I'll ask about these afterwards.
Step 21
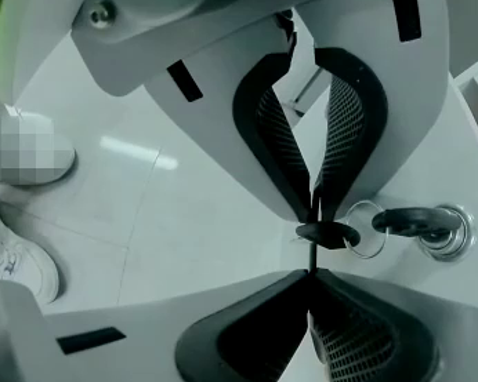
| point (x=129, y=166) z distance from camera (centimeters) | 51.8 |
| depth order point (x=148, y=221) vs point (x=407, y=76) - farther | point (x=148, y=221) |
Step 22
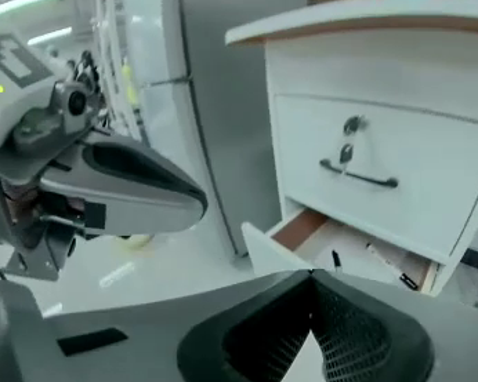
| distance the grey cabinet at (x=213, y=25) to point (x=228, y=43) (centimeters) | 29.0 |
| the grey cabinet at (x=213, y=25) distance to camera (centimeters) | 46.1 |
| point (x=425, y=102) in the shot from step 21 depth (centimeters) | 5.0 |
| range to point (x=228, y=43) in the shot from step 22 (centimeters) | 26.7 |
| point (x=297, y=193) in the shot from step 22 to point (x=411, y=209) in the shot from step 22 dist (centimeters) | 20.5 |
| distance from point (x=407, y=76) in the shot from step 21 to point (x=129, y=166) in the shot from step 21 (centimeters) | 57.2 |
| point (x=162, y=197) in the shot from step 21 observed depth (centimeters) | 53.0 |
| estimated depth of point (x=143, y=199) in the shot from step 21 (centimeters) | 51.2 |
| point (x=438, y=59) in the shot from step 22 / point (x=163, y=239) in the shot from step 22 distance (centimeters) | 117.4 |
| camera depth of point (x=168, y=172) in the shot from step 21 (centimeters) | 54.9 |
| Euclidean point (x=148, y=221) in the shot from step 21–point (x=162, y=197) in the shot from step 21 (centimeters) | 6.4 |
